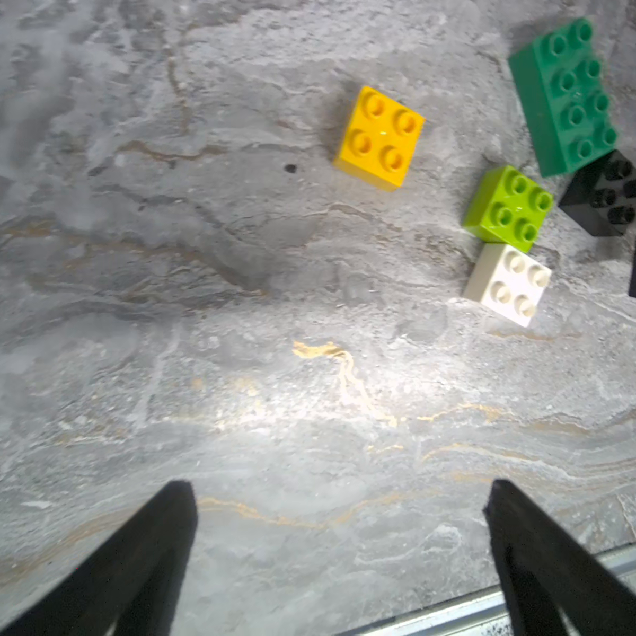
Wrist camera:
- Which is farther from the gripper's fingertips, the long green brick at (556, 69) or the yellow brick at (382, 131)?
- The long green brick.
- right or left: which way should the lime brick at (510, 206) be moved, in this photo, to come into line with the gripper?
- Left.
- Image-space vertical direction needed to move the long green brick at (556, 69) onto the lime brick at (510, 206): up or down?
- Down.
